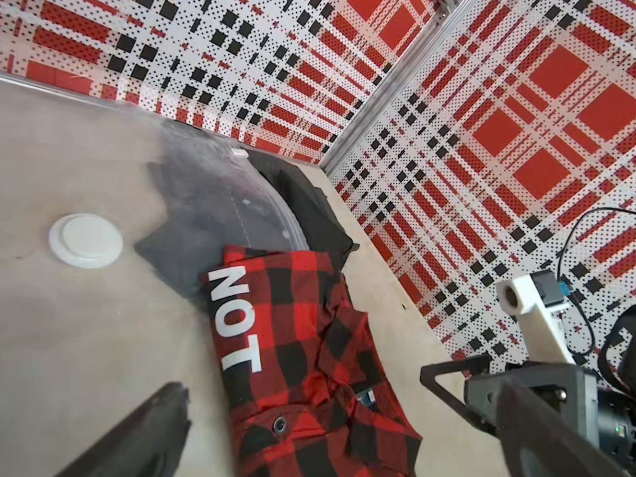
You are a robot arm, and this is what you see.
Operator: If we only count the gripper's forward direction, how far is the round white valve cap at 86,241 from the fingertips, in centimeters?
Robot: 19.5 centimeters from the fingertips.
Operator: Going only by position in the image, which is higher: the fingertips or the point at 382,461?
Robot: The fingertips are higher in the image.
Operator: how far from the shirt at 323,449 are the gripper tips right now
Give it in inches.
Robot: Around 10.0 inches to the shirt at 323,449.
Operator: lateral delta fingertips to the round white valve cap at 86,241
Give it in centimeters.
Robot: 23.4 centimeters to the left to line up with the round white valve cap at 86,241.
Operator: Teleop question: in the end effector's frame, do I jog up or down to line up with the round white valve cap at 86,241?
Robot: In the tool frame, the vertical direction toward the round white valve cap at 86,241 is down.
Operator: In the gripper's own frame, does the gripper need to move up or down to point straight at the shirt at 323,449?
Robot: In the tool frame, pointing straight at the shirt at 323,449 requires the gripper to move down.
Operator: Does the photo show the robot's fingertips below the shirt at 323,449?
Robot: No.
